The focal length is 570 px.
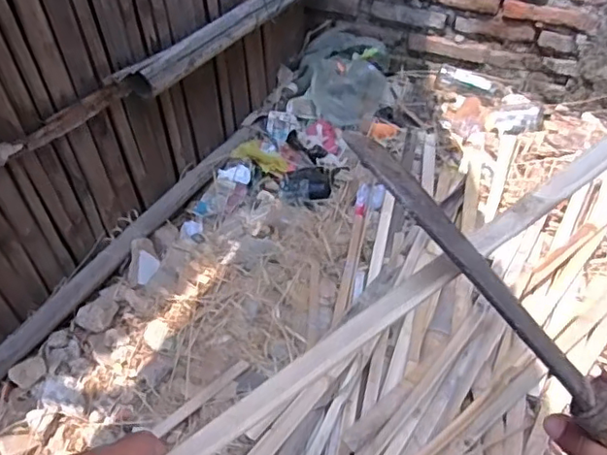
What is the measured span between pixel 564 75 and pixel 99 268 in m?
1.17

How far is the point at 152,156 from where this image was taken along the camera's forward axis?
3.919ft

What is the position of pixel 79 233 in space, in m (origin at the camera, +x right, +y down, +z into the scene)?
(-0.419, 0.011, 1.046)

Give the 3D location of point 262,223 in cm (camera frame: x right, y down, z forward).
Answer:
(-8.9, -0.8, 122.4)

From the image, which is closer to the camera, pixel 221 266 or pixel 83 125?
pixel 83 125

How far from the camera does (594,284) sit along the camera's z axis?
40.72 inches

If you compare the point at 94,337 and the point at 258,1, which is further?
the point at 258,1

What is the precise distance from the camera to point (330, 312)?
3.339ft

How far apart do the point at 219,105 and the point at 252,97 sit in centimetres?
13.0

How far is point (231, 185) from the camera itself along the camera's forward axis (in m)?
1.30

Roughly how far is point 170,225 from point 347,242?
373mm

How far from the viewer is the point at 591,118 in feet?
4.69

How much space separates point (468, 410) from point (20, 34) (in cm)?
88.5

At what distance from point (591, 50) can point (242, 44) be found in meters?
0.80

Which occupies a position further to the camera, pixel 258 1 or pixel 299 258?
pixel 258 1

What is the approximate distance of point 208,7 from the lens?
48.36 inches

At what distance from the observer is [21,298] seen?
0.96 m

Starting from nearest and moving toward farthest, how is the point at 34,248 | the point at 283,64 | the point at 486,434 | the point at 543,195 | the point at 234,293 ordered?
the point at 543,195 < the point at 486,434 < the point at 34,248 < the point at 234,293 < the point at 283,64

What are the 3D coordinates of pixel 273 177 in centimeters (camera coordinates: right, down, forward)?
(-7.0, -11.4, 131.4)

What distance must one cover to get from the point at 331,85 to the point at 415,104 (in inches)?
8.59

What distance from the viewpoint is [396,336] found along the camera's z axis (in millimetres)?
967

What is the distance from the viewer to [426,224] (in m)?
0.34

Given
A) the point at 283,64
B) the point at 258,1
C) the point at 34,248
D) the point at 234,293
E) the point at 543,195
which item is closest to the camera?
the point at 543,195
